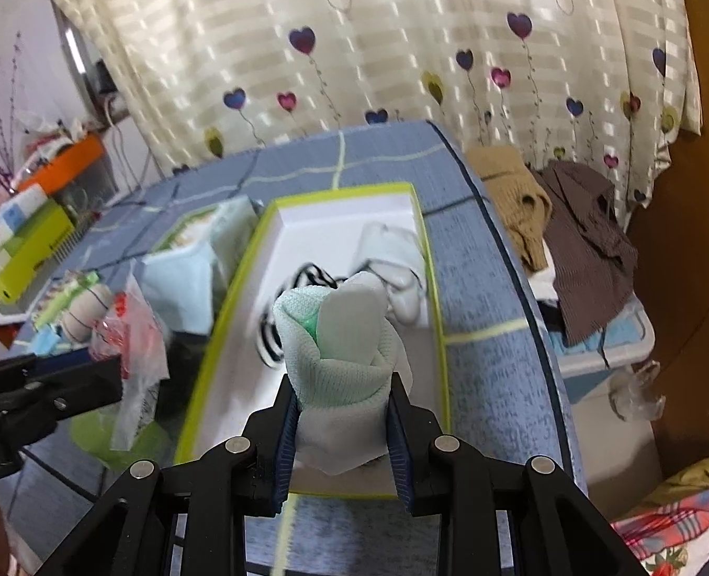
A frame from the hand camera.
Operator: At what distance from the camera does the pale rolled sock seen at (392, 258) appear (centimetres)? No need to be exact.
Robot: 22 centimetres
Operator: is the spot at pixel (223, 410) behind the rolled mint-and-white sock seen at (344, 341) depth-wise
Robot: Yes
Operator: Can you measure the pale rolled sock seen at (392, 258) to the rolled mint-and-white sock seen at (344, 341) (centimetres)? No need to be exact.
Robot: 12 centimetres
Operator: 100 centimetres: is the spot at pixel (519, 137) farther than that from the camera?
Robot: No
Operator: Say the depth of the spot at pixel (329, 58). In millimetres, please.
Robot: 526 millimetres
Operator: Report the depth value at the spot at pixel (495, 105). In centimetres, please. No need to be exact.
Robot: 57 centimetres
